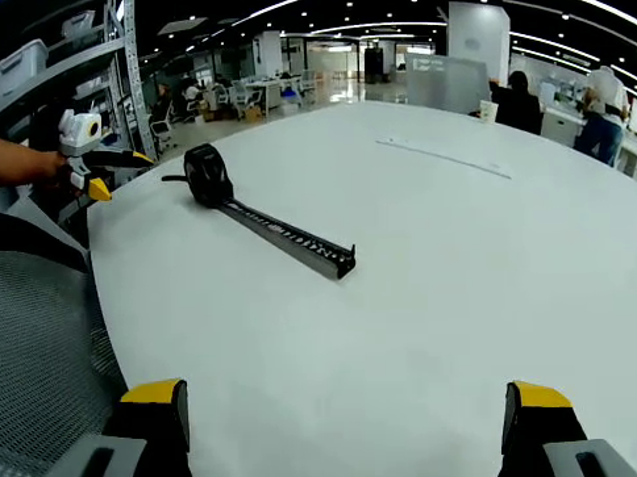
Camera-to-spot at (286, 233) range? No need to be exact. Tell me briefly.
=> Maybe 0.30 m.
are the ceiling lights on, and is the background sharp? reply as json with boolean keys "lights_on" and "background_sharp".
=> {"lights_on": true, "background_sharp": false}
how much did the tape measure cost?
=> can't tell what it cost from a photo.
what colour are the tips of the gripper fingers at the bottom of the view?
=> yellow and black
What's the z-distance of point (546, 167) from the camera? No need to be exact. Answer in a sentence.
=> It's about 0.43 m away.
